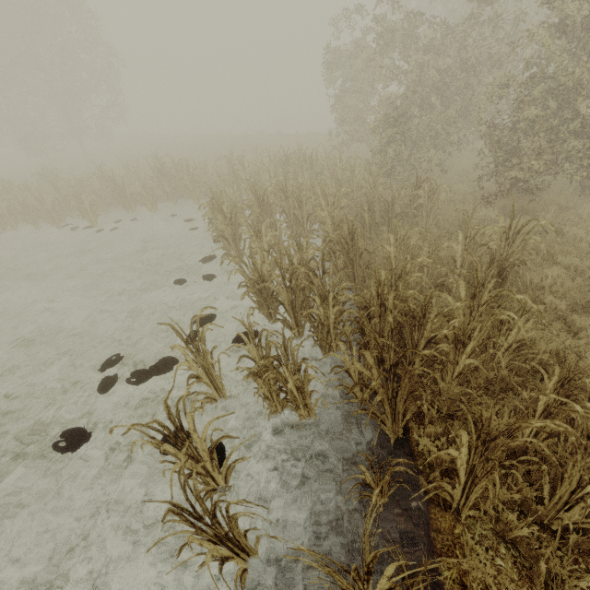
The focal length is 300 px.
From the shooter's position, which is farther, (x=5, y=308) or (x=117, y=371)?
(x=5, y=308)

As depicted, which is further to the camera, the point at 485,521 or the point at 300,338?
the point at 300,338

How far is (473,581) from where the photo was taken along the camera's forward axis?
9.04 ft

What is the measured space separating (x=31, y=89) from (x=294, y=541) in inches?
1195

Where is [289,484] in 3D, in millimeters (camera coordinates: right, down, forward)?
(-65, 2416, 3762)

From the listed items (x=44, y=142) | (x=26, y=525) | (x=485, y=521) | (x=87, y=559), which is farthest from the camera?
(x=44, y=142)

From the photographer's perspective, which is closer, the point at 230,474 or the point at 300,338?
the point at 230,474

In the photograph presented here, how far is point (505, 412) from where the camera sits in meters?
3.94

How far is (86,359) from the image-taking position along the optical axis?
20.8 ft

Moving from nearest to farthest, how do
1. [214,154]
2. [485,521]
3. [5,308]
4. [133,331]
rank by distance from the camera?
[485,521] → [133,331] → [5,308] → [214,154]

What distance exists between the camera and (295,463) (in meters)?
3.96

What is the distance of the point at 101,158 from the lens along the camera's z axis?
26141 millimetres

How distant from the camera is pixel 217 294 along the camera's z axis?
767cm

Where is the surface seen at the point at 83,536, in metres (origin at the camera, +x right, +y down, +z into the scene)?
(-2.68, 3.05, 3.74)

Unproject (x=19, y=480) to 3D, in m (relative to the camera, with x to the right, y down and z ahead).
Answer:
(-4.10, 2.77, 4.40)

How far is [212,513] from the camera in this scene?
7.86 ft

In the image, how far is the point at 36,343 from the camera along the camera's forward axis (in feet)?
22.9

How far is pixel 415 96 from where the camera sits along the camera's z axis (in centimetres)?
988

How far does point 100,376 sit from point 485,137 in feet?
37.6

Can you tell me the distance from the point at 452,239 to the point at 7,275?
13908mm

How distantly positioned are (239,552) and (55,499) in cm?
302

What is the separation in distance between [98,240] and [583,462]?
14064 mm

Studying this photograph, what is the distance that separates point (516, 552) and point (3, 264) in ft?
50.7
